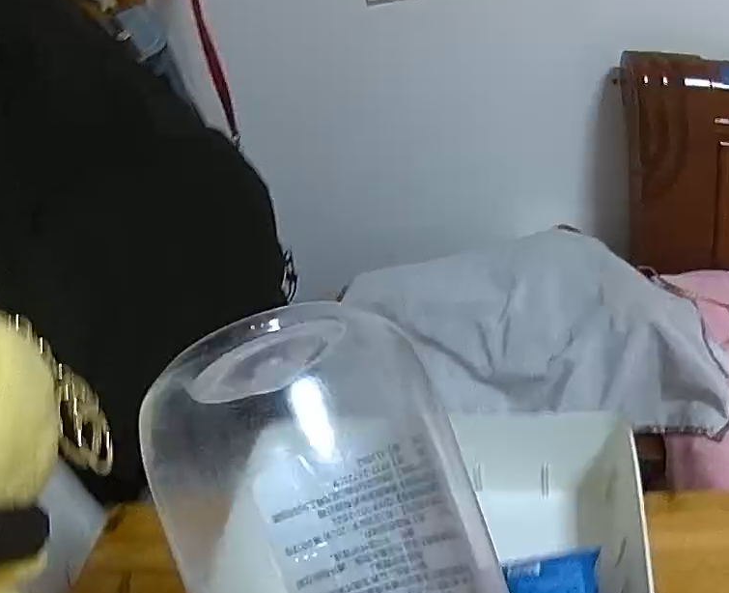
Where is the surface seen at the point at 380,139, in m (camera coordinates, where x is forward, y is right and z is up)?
(1.044, 0.027, 0.284)

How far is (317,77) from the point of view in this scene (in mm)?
1010

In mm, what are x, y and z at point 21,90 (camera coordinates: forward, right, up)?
(494, -324, 227)

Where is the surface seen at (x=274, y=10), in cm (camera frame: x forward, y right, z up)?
(96.0, -15.3, 51.7)

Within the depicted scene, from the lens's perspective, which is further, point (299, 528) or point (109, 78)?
point (109, 78)

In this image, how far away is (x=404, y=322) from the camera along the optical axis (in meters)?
0.838

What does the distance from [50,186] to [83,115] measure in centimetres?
7.9

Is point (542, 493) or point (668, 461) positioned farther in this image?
point (668, 461)

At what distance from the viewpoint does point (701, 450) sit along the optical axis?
627mm

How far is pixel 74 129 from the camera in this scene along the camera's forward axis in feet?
1.737

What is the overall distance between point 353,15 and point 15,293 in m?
0.710

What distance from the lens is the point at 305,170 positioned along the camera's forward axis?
3.575ft

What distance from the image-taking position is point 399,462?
0.092 m

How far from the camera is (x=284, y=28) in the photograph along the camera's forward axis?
97.5cm

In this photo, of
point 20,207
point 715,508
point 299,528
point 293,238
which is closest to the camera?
point 299,528

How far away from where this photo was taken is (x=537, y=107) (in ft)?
3.181

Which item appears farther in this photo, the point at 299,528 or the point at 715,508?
the point at 715,508

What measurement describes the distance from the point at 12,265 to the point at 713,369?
0.800 m

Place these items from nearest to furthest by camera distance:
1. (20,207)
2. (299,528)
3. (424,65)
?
(299,528) < (20,207) < (424,65)

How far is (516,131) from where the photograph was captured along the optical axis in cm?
99.6

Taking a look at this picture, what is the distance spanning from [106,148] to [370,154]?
580 millimetres

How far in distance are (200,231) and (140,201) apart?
77 millimetres

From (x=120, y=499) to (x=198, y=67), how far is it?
27.35 inches
